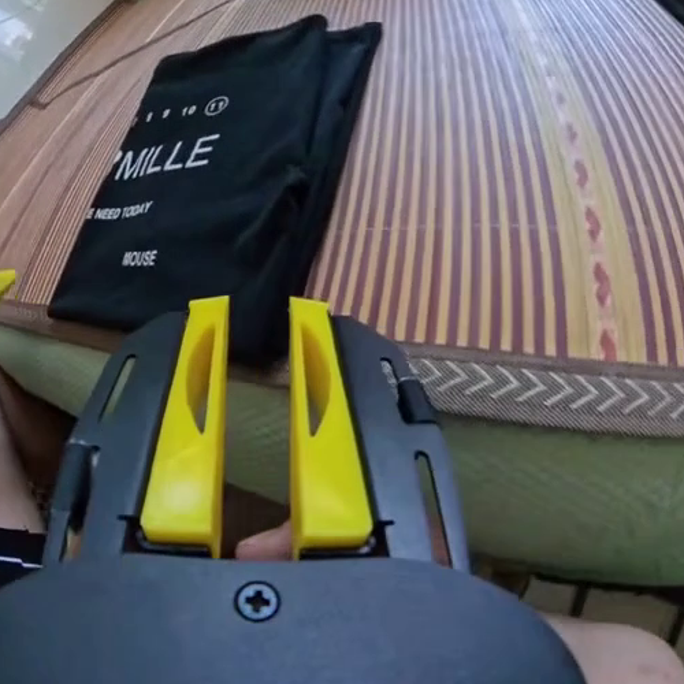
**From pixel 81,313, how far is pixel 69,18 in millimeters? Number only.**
1640

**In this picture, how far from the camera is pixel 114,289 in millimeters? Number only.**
326

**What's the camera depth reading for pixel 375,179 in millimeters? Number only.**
290

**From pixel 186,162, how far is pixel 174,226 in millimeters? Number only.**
102

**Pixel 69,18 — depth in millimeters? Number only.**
925

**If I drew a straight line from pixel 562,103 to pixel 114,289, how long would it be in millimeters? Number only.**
440

